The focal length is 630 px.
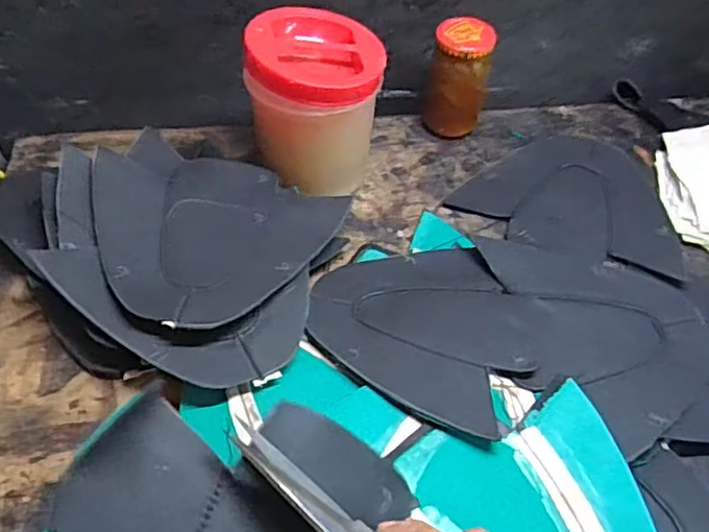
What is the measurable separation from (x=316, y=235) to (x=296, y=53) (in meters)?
0.163

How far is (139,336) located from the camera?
18.04 inches

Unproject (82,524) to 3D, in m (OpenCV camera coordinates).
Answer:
(-0.099, 0.094, 0.226)

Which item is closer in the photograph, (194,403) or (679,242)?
(194,403)

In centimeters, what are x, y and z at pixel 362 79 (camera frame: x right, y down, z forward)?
(0.7, -16.1, 54.8)

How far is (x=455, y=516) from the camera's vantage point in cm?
37.8

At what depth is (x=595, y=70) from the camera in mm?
753

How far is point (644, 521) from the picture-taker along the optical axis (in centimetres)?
38.4

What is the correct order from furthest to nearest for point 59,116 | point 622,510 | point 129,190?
point 59,116 → point 129,190 → point 622,510

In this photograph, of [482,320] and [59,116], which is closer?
[482,320]

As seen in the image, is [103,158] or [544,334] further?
[103,158]

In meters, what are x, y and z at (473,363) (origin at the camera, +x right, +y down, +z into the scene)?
(0.087, 0.071, 0.458)

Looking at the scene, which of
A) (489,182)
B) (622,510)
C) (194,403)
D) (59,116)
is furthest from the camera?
(59,116)

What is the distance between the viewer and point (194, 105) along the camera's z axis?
2.412 ft

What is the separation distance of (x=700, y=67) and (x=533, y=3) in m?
0.226

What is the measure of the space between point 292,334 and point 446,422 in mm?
137

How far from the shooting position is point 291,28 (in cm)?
56.1

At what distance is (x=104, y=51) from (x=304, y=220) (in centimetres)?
32.4

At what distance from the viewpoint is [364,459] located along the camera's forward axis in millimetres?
284

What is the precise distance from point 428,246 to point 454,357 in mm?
149

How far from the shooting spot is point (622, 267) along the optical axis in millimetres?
572

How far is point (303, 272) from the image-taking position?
0.504 m

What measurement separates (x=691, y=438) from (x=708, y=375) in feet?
0.201
